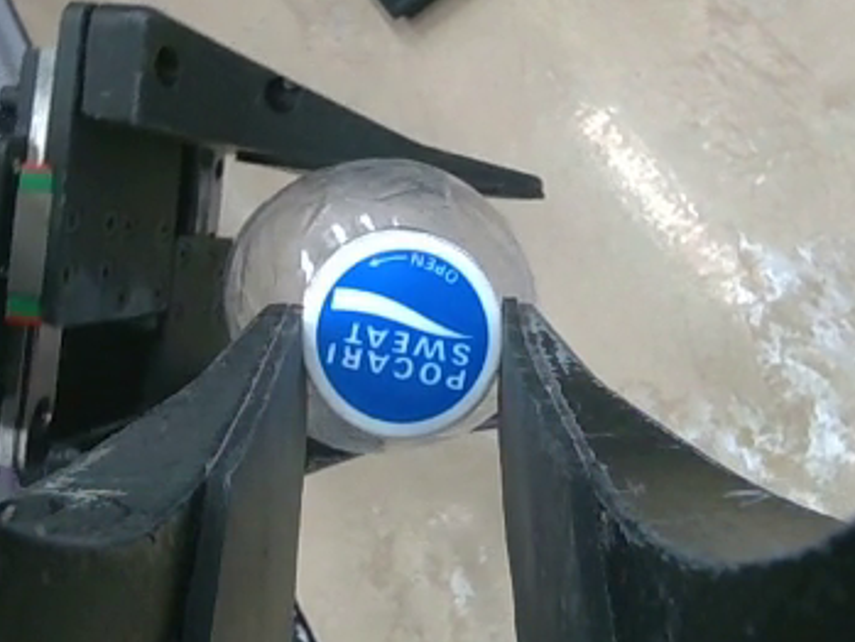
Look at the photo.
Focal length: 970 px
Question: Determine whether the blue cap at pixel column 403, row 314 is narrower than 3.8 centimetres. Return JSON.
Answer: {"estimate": true}

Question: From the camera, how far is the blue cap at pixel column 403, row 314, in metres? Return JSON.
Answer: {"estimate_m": 0.131}

